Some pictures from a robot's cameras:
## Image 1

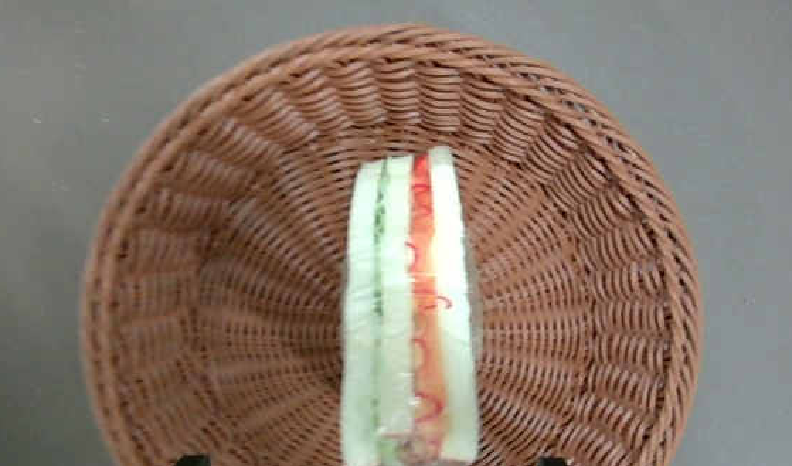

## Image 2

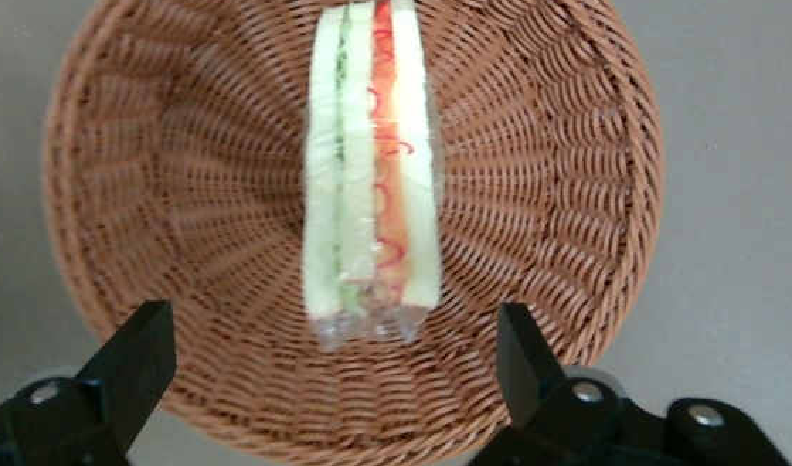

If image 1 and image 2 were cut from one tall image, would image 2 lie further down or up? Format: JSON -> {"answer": "down"}
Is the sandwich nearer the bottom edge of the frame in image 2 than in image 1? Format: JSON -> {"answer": "no"}
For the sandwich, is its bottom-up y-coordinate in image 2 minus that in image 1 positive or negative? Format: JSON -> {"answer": "positive"}
